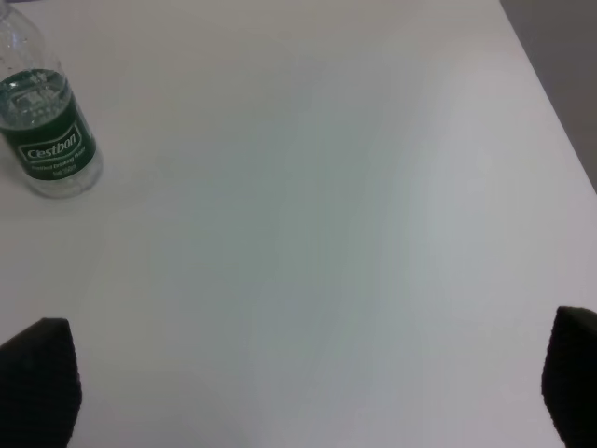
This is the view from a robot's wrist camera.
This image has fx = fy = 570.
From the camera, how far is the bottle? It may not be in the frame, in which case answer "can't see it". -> 0.289 metres.
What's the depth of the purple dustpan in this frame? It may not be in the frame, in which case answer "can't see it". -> can't see it
